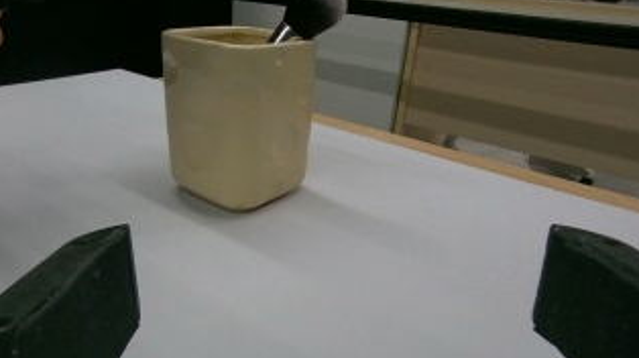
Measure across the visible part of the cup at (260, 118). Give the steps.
Actual size: about 9.8 cm
Endpoints: (167, 118), (312, 118)
Size in pixels = 312 - 167 = 145 px
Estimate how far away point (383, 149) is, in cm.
43.5
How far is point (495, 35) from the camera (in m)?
1.28
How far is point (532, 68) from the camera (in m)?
1.26
